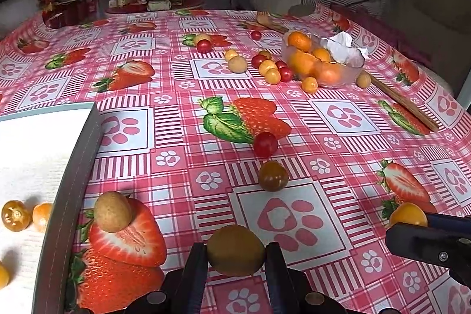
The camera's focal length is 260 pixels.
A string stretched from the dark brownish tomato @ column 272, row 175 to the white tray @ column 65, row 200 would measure 142 mm.
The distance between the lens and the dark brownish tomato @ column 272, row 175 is 181 mm.
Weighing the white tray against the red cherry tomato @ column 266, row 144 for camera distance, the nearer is the white tray.
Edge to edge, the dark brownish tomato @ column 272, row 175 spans 22 mm.
